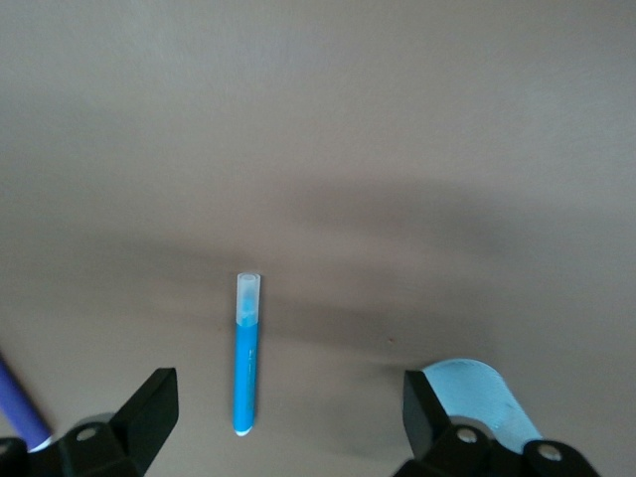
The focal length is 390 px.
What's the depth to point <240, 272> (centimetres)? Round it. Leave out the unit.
27

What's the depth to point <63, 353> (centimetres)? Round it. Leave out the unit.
29

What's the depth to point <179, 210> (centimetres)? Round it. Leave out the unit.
26

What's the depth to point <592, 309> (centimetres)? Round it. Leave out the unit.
28

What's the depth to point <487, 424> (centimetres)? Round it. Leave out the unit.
24

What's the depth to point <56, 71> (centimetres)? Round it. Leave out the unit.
23

